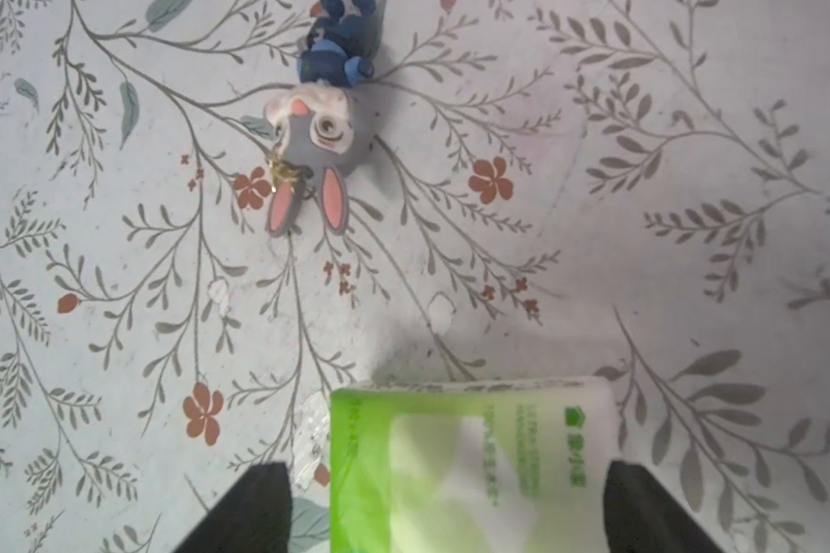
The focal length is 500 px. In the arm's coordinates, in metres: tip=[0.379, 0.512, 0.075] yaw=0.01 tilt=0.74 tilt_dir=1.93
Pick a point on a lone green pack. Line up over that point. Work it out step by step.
Lone green pack: at (472, 509)
Where the gripper would land: (476, 468)
Offset right in the image ≈ -0.001 m
Offset up in the image ≈ -0.008 m
Image right, in the arm's axes = (cos(yaw), sin(yaw)) = (cos(0.01), sin(0.01)) = (1.000, 0.010)
Image up, in the arm's axes = (-sin(yaw), cos(yaw)) = (-0.010, 1.000)
Move = offset right * image right + offset up * image up = -0.001 * (1.000, 0.010) + (-0.008) * (-0.010, 1.000) = (-0.001, -0.008) m
Goal = tip + move = (0.379, 0.512) + (-0.001, -0.008) = (0.378, 0.504) m
Distance to move = sqrt((-0.001)^2 + (-0.008)^2) = 0.008 m
Lined up to begin with (within 0.02 m)? 0.008 < 0.02, so yes
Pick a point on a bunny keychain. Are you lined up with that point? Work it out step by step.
Bunny keychain: at (317, 117)
Where the gripper would land: (476, 468)
Offset right in the image ≈ -0.047 m
Offset up in the image ≈ 0.086 m
Image right, in the arm's axes = (cos(yaw), sin(yaw)) = (cos(0.01), sin(0.01)) = (1.000, 0.010)
Image up, in the arm's axes = (-sin(yaw), cos(yaw)) = (-0.010, 1.000)
Move = offset right * image right + offset up * image up = -0.047 * (1.000, 0.010) + 0.086 * (-0.010, 1.000) = (-0.048, 0.086) m
Goal = tip + move = (0.379, 0.512) + (-0.048, 0.086) = (0.331, 0.598) m
Distance to move = sqrt((-0.048)^2 + 0.086^2) = 0.098 m
Lined up (within 0.02 m)? 0.098 >= 0.02, so no
